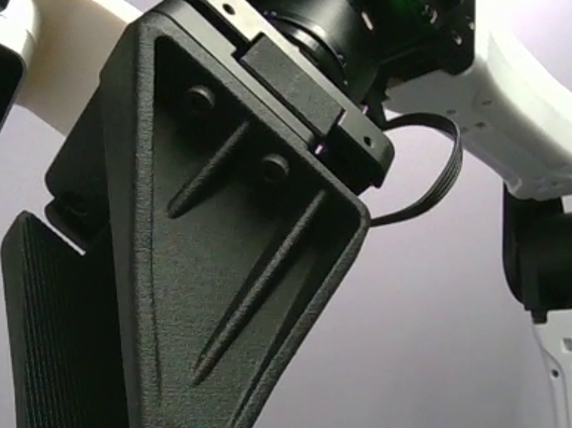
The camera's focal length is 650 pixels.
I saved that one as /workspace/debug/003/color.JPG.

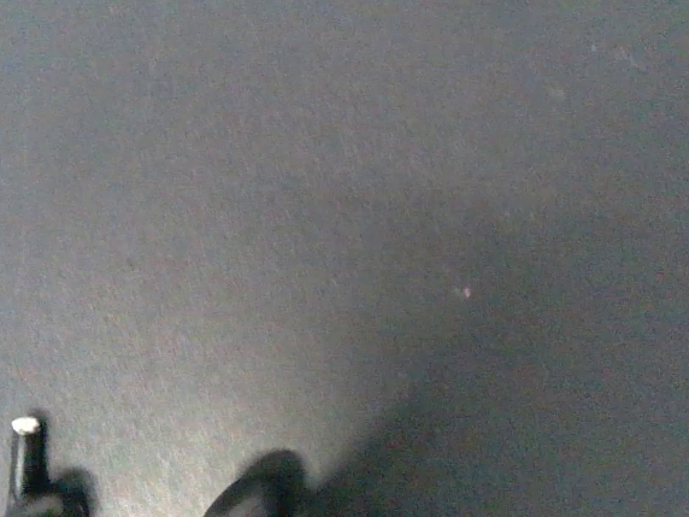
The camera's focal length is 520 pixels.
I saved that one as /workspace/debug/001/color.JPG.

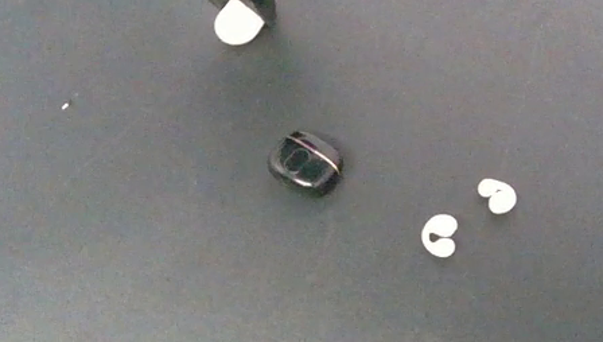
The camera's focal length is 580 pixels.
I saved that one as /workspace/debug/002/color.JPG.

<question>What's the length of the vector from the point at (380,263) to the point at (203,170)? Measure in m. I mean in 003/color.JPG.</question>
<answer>0.629 m.</answer>
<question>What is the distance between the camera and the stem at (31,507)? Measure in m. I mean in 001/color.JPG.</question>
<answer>0.111 m.</answer>
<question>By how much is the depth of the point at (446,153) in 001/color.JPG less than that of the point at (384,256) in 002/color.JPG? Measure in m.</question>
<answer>0.287 m.</answer>
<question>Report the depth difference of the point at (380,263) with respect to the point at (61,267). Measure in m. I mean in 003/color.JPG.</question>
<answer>0.581 m.</answer>
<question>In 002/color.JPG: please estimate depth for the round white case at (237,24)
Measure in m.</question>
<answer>0.537 m.</answer>
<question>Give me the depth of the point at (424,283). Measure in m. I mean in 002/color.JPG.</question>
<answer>0.386 m.</answer>
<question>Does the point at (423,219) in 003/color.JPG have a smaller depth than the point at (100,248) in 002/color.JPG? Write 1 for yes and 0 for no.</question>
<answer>0</answer>
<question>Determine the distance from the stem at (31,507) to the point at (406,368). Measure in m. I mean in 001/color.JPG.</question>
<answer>0.089 m.</answer>
